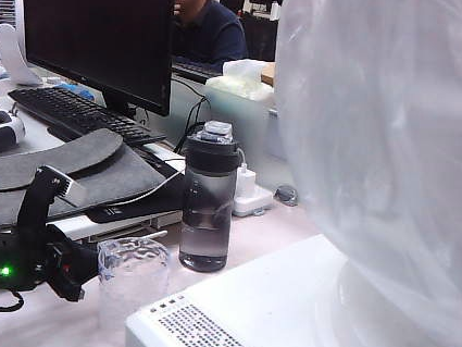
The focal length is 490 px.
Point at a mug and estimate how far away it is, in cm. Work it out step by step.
Position in the image: (130, 279)
Endpoints: (100, 289), (166, 289)
Size in pixels = 166 - 100 = 66 px
Actual size: about 7.0 cm
Depth = focal length * actual size / size in pixels = 490 * 7.0 / 66 = 52.0 cm
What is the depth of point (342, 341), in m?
0.246
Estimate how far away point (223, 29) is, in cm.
181.2
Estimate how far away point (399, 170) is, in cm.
15.1
